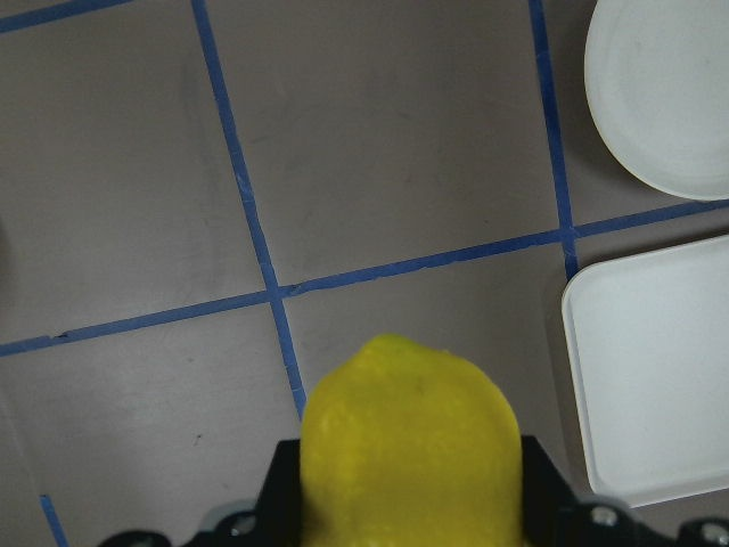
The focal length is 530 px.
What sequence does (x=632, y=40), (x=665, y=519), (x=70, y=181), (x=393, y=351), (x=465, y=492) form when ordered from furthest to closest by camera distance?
(x=665, y=519) > (x=70, y=181) > (x=632, y=40) > (x=393, y=351) > (x=465, y=492)

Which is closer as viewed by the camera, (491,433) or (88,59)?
(491,433)

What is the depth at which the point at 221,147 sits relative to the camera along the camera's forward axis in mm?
405

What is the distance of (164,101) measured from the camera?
0.397 meters

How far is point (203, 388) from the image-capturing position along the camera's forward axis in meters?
0.448

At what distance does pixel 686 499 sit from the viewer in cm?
47.0

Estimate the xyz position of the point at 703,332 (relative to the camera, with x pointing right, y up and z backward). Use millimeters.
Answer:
(276, -48, -434)

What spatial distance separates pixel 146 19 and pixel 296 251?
20.0cm

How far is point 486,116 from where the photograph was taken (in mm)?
399

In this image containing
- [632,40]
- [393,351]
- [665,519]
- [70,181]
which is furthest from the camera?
[665,519]

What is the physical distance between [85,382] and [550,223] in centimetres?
40.5

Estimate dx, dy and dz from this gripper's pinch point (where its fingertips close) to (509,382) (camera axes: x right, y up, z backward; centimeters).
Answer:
(10.8, -3.4, -28.6)

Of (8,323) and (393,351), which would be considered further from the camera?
(8,323)

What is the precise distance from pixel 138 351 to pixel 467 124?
32.2 centimetres

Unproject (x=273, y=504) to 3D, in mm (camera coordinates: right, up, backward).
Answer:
(-21, -52, -119)

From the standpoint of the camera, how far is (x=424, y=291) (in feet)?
1.407

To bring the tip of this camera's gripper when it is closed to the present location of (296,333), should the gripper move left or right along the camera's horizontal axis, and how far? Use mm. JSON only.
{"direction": "left", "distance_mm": 70}

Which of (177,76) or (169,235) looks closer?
(177,76)

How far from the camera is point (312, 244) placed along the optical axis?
0.421 meters

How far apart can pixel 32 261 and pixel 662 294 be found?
1.666ft

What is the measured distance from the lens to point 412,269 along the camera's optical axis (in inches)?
16.73

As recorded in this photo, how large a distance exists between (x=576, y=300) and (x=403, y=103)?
20.8 centimetres

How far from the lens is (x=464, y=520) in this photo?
0.126m

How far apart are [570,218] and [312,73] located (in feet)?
0.743

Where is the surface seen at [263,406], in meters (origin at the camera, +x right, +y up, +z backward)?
(-0.088, -0.113, -0.452)

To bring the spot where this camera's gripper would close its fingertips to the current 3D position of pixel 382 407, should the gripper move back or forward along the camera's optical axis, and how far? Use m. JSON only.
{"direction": "back", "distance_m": 0.024}

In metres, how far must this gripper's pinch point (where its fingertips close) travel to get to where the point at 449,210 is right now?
0.281
